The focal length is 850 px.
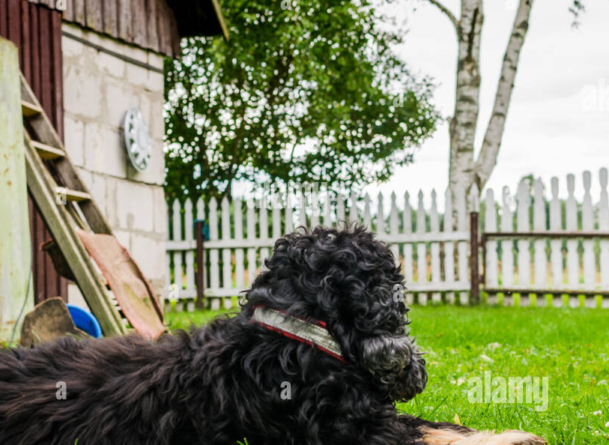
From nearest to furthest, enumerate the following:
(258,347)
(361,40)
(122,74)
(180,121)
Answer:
(258,347), (122,74), (361,40), (180,121)

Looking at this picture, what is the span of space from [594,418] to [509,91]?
1325 cm

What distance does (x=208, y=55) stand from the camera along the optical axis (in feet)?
66.6

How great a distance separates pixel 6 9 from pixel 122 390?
7263 mm

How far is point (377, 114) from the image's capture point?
86.3 ft

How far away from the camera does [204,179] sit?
23.6 m

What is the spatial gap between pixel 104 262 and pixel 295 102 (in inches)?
657

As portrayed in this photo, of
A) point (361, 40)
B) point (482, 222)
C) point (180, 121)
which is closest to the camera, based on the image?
point (482, 222)

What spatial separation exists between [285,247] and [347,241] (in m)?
0.22

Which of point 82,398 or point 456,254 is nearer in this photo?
point 82,398

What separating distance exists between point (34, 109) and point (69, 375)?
15.1 feet

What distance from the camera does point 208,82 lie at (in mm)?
21790

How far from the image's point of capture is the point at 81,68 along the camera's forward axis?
34.2ft

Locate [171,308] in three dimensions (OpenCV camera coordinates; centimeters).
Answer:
(-225, 146, 1439)

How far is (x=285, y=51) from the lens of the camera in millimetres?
18505

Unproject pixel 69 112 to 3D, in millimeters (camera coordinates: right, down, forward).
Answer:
(-2816, -1313, 10138)

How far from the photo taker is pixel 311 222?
16241mm

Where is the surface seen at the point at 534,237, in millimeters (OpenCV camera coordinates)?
(3747, 251, 13946)

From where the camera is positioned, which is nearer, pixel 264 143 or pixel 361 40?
pixel 361 40

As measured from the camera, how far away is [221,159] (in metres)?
23.6

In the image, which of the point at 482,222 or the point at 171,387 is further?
the point at 482,222

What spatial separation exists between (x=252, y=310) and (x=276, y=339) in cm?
17

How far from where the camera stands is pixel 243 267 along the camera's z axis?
1582cm
